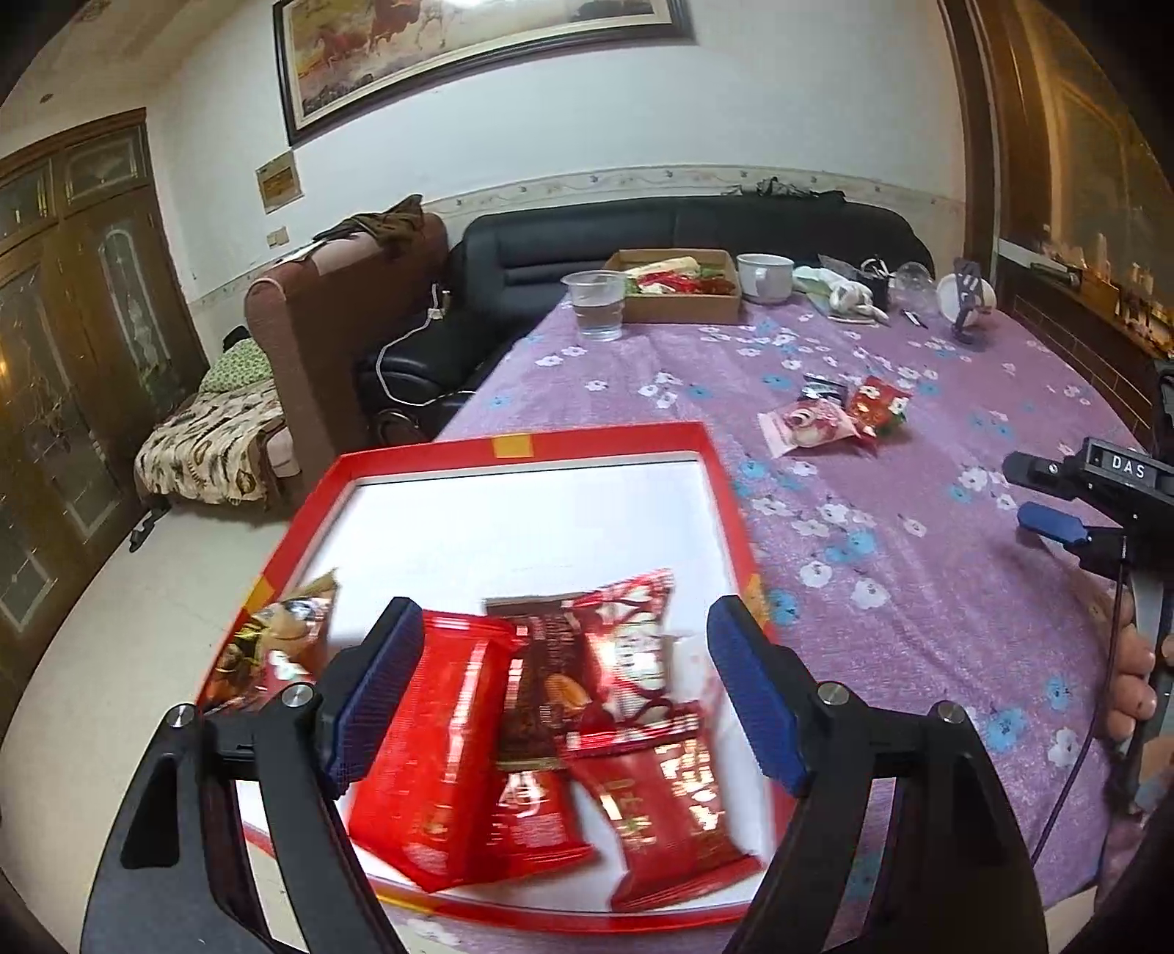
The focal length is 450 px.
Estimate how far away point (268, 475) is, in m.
1.360
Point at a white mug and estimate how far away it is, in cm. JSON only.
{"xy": [763, 277], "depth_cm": 53.8}
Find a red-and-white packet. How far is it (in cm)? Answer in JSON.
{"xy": [631, 660], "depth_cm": 13.9}
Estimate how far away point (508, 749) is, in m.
0.138
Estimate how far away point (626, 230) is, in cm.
140.7
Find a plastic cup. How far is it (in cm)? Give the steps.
Position in the image: (596, 305)
Edges: (571, 304), (624, 304)
Apparent size = 624 − 571 = 53 px
Real size ≈ 6.1 cm
Depth = focal length × real size / apparent size = 450 × 6.1 / 53 = 51.8 cm
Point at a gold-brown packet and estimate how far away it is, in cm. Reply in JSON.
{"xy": [271, 645], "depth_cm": 15.1}
